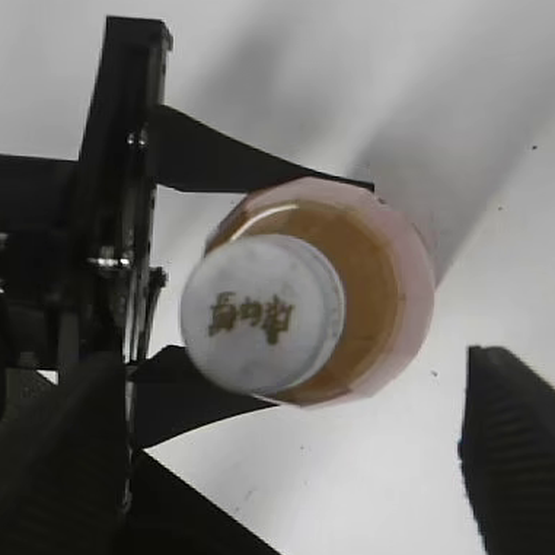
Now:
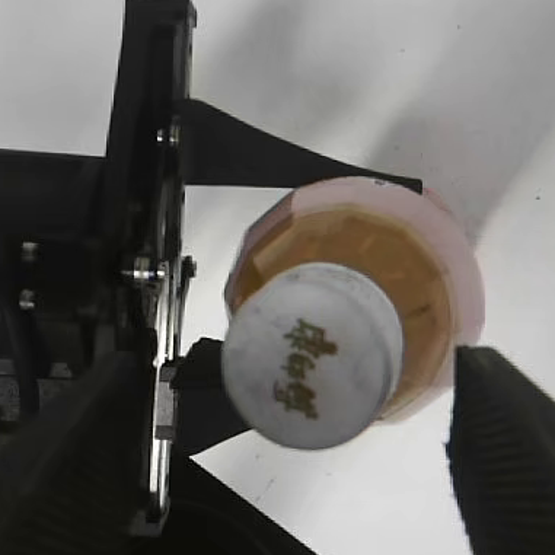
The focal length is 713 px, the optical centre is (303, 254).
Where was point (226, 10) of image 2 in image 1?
[207, 41]
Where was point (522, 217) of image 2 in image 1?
[489, 233]
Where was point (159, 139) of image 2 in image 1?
[130, 141]
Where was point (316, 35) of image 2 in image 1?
[294, 63]
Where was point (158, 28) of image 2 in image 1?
[134, 49]
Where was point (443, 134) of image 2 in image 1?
[413, 155]
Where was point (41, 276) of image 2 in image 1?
[10, 262]
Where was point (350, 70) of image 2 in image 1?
[326, 95]
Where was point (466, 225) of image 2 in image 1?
[436, 240]
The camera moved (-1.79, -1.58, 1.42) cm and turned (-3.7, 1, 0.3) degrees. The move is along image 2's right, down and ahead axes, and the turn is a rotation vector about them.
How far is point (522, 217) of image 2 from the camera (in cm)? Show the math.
In image 1: (489, 233)
Lens distortion: small
Without the rotation = (489, 233) rotated by (3.7, -1, -0.3) degrees = (476, 186)
Disparity in x = 476 - 522 = -46 px
Pixels from centre = 476 - 303 = 173 px
Depth = (focal length * move right - pixels from centre * move ahead) / disparity = (713 * (-1.79) - 173 * 1.42) / (-46) = (-1276.27 - 245.66) / (-46) = -1521.93 / (-46) = 33.1 cm
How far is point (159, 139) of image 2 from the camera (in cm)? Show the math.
In image 1: (130, 141)
Lens distortion: small
Without the rotation = (130, 141) rotated by (3.7, -1, -0.3) degrees = (114, 94)
Disparity in x = 114 - 159 = -45 px
Pixels from centre = 114 - 303 = -189 px
Depth = (focal length * move right - pixels from centre * move ahead) / disparity = (713 * (-1.79) - (-189) * 1.42) / (-45) = (-1276.27 - (-268.38)) / (-45) = -1007.89 / (-45) = 22.4 cm
